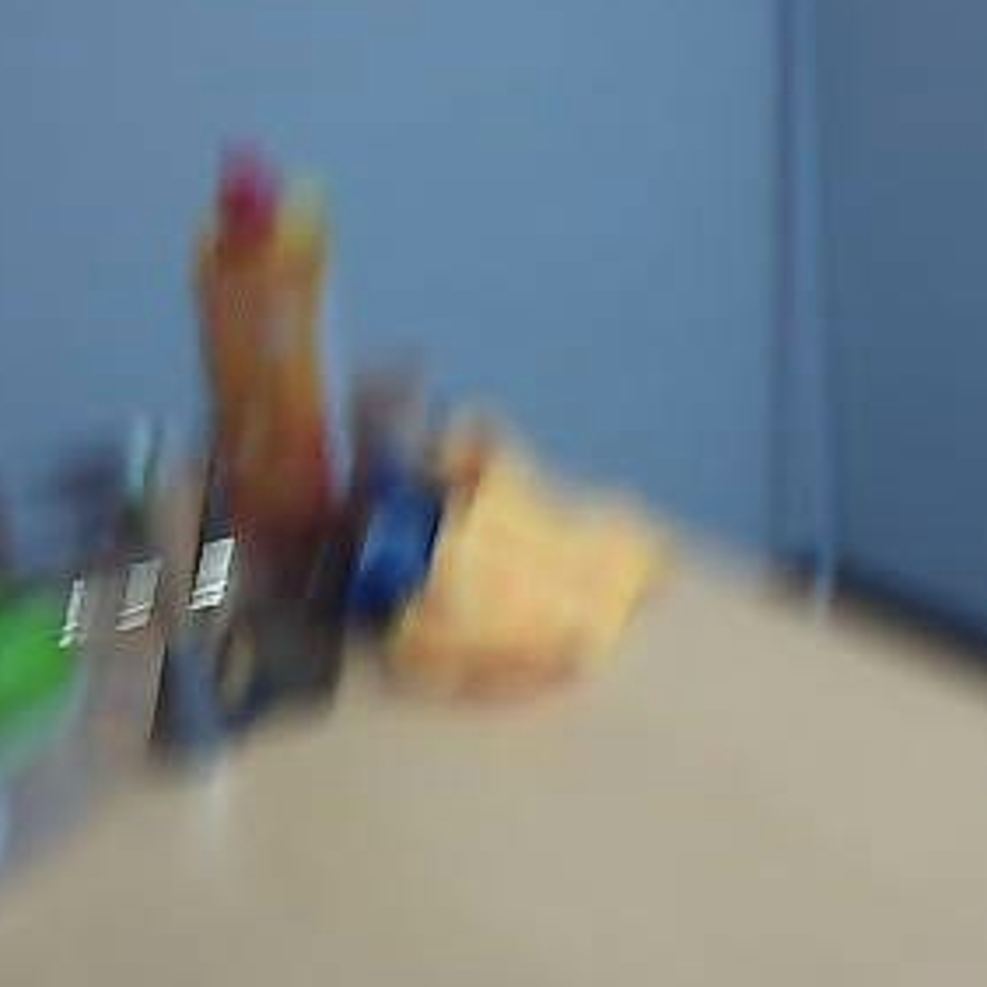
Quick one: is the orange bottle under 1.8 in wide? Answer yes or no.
no

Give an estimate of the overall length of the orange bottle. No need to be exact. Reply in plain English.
around 9 in

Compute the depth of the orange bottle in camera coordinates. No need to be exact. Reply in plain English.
35 in from the camera.

